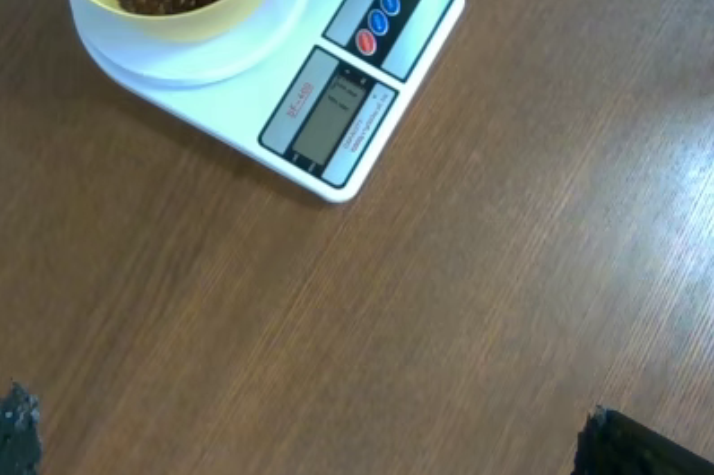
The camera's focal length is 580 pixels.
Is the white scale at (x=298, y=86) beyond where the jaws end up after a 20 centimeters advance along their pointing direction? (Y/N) Y
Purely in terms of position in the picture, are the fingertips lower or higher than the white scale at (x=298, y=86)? The fingertips are lower in the picture.
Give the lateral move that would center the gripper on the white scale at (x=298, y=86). 1.0 centimeters left to line up with the white scale at (x=298, y=86).
